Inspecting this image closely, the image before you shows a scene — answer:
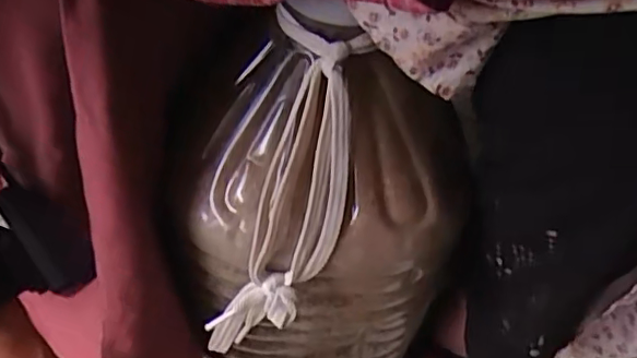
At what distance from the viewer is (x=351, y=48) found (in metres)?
0.309

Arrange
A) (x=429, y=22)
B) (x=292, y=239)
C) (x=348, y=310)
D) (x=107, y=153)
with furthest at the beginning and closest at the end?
1. (x=348, y=310)
2. (x=292, y=239)
3. (x=107, y=153)
4. (x=429, y=22)

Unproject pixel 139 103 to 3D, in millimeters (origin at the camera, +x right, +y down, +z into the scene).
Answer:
(-91, -39, 311)

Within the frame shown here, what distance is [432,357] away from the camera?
52.4 centimetres

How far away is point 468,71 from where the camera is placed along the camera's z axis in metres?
0.297

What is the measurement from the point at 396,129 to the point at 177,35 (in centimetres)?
13.1

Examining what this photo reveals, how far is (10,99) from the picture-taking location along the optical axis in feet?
1.062

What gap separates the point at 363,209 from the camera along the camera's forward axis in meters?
0.328

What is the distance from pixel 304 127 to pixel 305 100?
13mm

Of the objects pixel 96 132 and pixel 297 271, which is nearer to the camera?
pixel 96 132

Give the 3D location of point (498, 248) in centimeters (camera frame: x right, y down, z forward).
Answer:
(11.2, 4.3, 37.7)

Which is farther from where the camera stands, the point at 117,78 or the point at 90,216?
the point at 90,216

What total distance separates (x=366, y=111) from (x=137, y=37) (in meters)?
0.122

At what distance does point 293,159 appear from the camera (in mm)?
313

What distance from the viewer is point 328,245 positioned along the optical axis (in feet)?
1.065

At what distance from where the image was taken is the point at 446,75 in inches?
11.72

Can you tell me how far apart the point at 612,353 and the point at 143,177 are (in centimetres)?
36.0

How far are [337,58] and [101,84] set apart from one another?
11.4 centimetres

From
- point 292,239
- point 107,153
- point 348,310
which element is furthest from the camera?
point 348,310

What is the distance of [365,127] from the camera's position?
321mm

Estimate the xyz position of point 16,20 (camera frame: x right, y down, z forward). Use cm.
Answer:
(-13.6, -7.2, 27.5)
